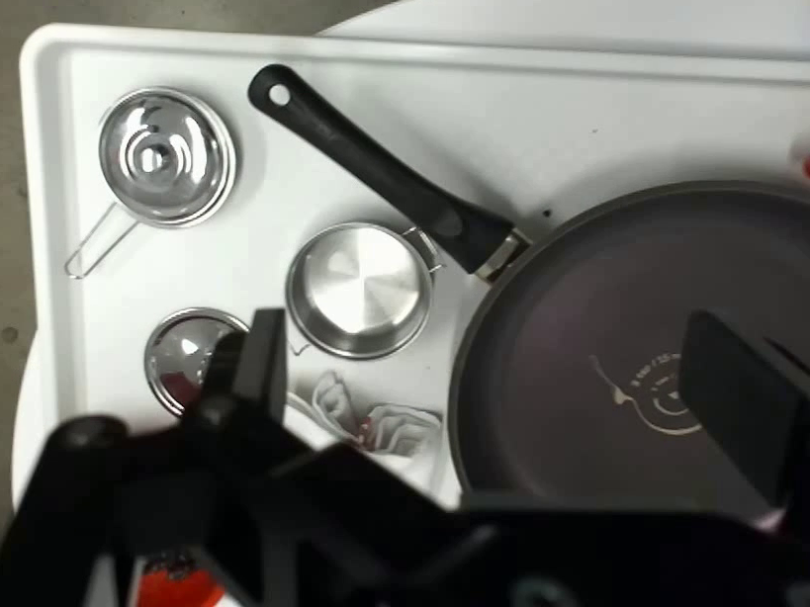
(1) Looking at this image, is the silver lid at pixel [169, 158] narrow enough for a gripper whose fingers open to 5.6 cm?
Solution: No
(2) answer left or right: which way must the silver lid move to be horizontally centred in the image?
Solution: Right
